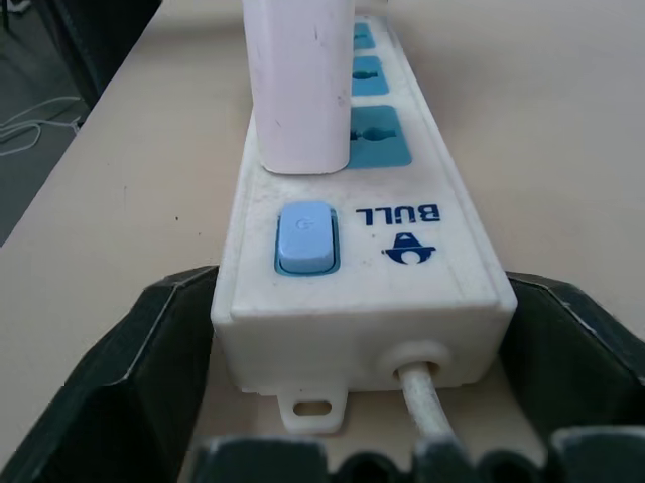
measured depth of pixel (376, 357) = 7.8 cm
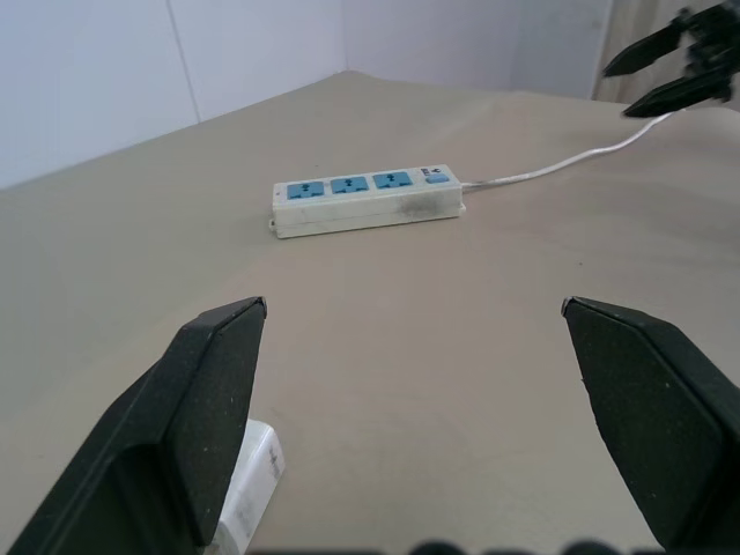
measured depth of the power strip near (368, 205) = 39.3 cm
